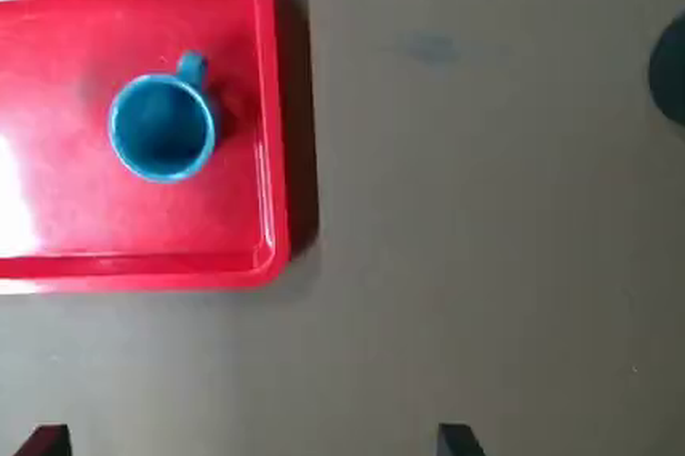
How far is the blue cup displaced sideways from the gripper fingers, in mm? -> left: 98 mm
Is the blue cup still farther away than 190 mm along the line the tool tip is pointing? -> yes
How should the TCP move vertically in its camera image, up or down, to point straight at the blue cup? -> up
